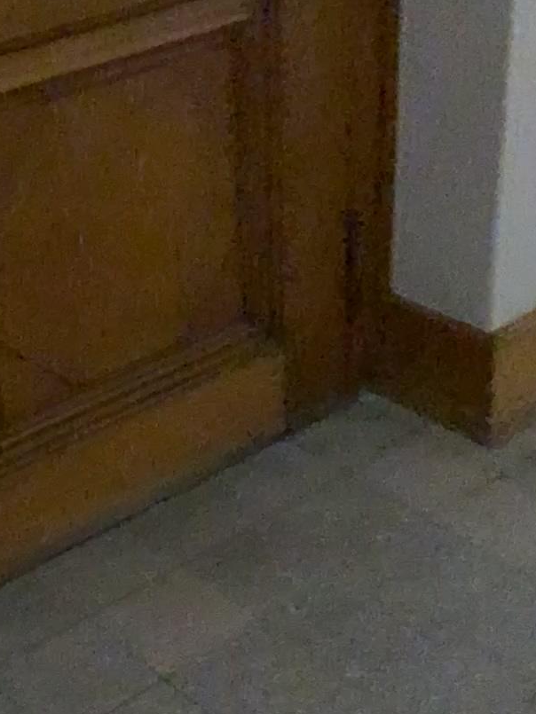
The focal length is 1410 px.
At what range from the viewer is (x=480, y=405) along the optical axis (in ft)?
8.85

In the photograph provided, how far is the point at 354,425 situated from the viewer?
9.07 feet

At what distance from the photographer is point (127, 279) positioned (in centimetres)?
235

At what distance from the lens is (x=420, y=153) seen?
8.58 feet

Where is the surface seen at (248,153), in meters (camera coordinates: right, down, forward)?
(-0.04, -0.36, 2.46)

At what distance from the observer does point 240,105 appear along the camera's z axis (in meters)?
2.40

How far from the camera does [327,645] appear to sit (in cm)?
223

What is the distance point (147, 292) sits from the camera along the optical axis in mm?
2394

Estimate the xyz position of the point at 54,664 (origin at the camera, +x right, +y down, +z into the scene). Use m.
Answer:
(-0.34, 0.48, 2.20)

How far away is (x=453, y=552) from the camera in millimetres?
2432

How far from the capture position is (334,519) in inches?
99.1
